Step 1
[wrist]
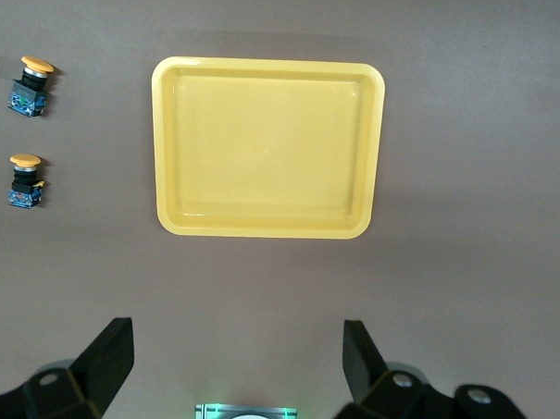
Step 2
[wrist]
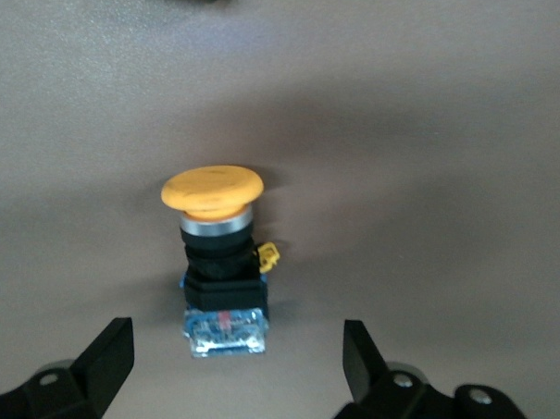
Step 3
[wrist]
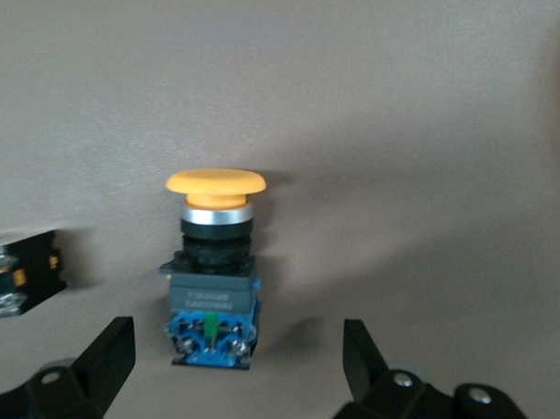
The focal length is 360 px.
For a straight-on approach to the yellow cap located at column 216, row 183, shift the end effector zero inches to the left and three inches up.
